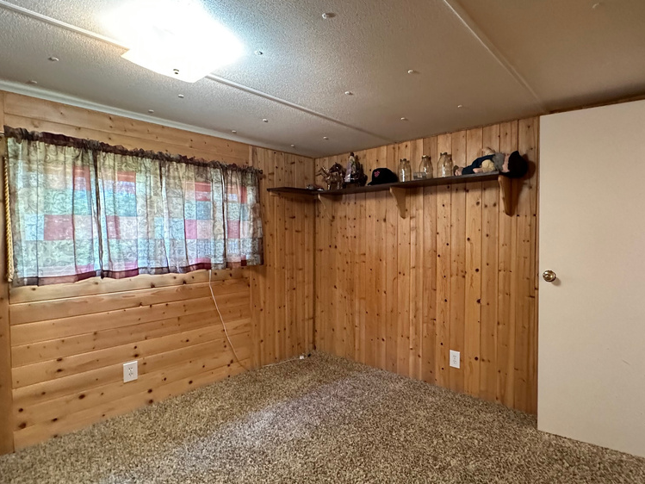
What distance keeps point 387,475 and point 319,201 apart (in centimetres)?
276

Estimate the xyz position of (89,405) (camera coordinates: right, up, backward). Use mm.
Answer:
(-1576, -1134, -2623)

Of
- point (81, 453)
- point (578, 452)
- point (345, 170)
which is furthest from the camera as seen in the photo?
point (345, 170)

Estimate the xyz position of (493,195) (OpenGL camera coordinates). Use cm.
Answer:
(139, 38, -258)

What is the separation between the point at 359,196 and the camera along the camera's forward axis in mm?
3562

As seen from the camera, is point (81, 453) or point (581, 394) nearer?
point (581, 394)

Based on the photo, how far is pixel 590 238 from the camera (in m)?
1.90

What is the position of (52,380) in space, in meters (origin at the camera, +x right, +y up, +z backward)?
(-1.72, -0.90, -2.50)

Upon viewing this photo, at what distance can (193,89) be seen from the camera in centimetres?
223

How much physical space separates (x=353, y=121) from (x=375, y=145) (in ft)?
2.42

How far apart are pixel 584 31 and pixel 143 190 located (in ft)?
9.55

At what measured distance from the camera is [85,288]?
8.60 feet

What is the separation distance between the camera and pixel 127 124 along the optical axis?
2764mm

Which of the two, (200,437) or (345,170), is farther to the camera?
(345,170)

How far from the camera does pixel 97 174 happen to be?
2.59 metres

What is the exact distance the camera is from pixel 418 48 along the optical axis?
5.14 feet

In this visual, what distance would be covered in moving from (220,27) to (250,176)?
1.89 meters

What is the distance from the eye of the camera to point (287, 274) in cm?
375

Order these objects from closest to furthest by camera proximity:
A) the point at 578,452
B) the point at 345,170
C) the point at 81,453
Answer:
the point at 578,452 → the point at 81,453 → the point at 345,170

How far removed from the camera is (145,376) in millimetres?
2863

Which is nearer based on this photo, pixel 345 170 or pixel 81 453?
pixel 81 453

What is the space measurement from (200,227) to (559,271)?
110 inches

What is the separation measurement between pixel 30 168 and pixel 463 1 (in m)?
2.62
